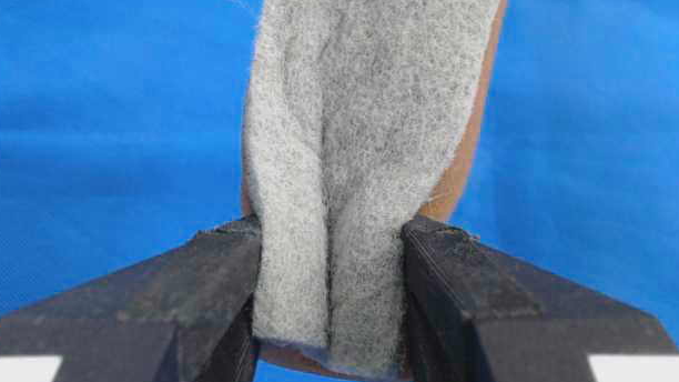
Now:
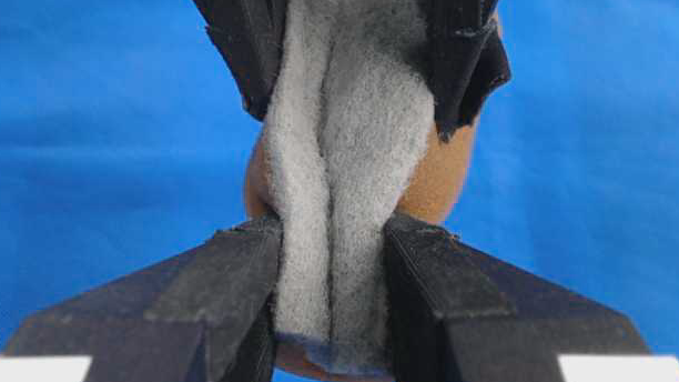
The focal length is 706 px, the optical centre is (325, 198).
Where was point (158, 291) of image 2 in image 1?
on the gripper
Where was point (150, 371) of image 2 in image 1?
on the gripper
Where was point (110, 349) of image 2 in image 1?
on the gripper
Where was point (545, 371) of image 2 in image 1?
on the gripper
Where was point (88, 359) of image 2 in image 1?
on the gripper
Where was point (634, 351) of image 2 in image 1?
on the gripper
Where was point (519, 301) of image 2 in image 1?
on the gripper
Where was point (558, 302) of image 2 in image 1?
on the gripper
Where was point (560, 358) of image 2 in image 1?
on the gripper
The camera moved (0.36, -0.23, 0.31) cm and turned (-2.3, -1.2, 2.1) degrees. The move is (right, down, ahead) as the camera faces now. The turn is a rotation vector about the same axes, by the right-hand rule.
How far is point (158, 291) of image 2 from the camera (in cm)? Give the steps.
Same point in image 1: it moves with the camera, so can't triangulate
Depth by eye ~ 10.4 cm
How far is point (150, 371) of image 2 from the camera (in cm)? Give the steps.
Same point in image 1: it moves with the camera, so can't triangulate
Depth by eye ~ 8.0 cm
